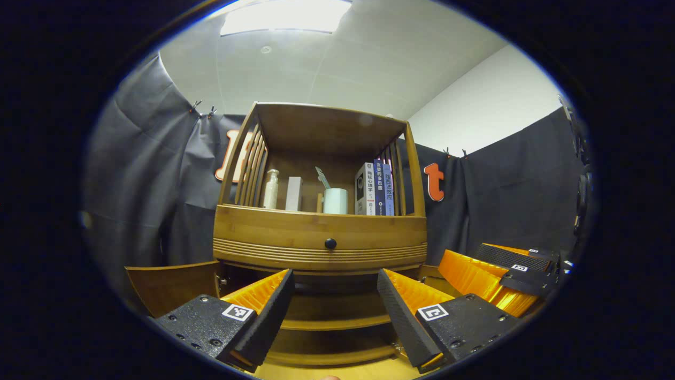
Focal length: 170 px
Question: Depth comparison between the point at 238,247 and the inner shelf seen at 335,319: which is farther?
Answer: the inner shelf seen at 335,319

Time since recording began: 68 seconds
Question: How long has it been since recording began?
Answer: It has been 68 seconds since recording began.

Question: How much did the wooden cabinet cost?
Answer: The photo can't show what the cabinet cost, so I can't tell.

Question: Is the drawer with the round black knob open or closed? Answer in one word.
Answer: Closed

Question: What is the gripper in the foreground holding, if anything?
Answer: Nothing

